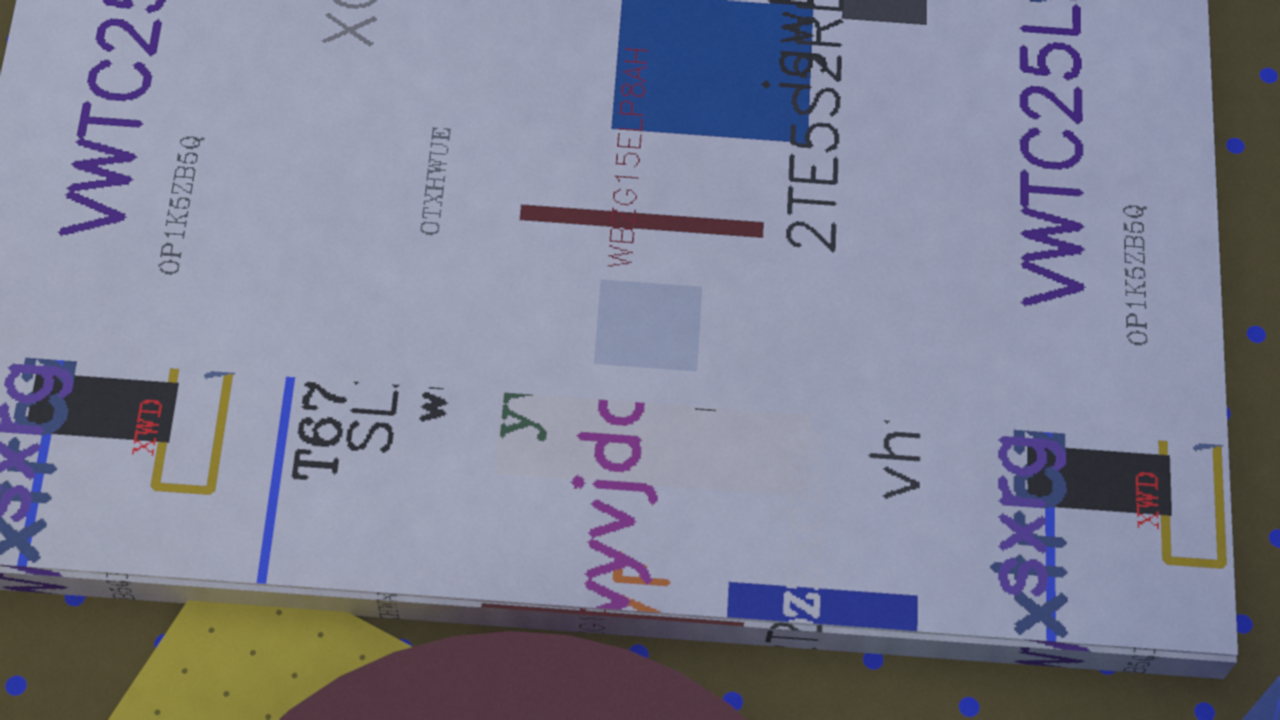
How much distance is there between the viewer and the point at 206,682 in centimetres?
40.2

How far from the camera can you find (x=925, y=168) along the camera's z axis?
1.446 ft

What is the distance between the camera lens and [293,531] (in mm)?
406

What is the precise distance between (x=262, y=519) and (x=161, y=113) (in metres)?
0.083

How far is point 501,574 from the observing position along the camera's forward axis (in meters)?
0.403

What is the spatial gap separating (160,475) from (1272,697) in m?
0.187

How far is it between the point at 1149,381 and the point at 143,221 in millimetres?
180

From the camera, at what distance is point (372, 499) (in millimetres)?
409

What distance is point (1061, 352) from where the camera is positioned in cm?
42.5

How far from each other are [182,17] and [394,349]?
8.0 centimetres

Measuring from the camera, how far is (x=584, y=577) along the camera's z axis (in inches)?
15.89

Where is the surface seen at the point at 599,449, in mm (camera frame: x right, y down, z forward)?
(-7, 15, 414)

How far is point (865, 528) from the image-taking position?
1.343 feet

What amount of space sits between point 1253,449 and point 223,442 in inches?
7.11

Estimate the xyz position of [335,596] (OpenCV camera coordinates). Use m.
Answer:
(-0.051, 0.039, 0.402)

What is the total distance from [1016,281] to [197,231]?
146 mm

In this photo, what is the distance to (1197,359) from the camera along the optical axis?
425 millimetres

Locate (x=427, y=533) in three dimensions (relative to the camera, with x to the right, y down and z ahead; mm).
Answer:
(-36, 29, 406)

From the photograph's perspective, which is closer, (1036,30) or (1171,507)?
(1171,507)

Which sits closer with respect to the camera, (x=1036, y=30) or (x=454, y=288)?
(x=454, y=288)
